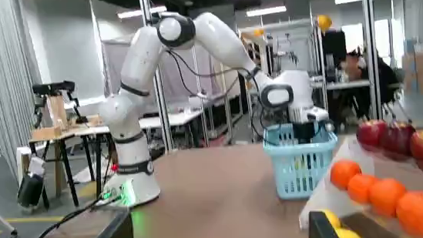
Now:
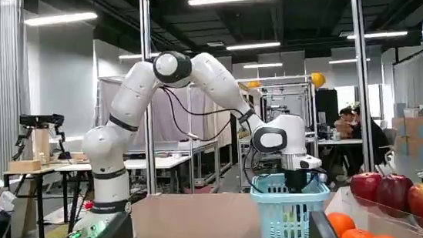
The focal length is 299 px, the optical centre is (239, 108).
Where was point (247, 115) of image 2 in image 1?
[254, 72]
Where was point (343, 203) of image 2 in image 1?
[350, 151]
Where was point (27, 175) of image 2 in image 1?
[50, 141]
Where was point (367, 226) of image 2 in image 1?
[372, 169]
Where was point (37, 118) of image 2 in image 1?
[49, 86]
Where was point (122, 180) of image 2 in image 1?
[142, 143]
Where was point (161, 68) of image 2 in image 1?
[165, 32]
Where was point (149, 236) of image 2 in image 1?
[171, 189]
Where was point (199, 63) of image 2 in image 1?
[202, 25]
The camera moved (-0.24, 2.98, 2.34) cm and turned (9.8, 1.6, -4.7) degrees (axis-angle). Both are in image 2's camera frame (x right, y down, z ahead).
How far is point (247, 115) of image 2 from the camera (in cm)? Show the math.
Match in image 1: (254, 72)
Lens distortion: small
Corrected for the turn = (254, 72) rotated by (-9.8, -1.6, 4.7) degrees = (246, 124)
Shift in y = 124 - 115 = 9 px, too small to triangulate
Depth by eye: about 96.0 cm
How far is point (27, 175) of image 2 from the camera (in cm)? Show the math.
Match in image 1: (50, 141)
Lens distortion: small
Corrected for the turn = (50, 141) rotated by (-9.8, -1.6, 4.7) degrees = (28, 178)
Shift in y = 178 - 175 = 3 px, too small to triangulate
Depth by eye: about 277.8 cm
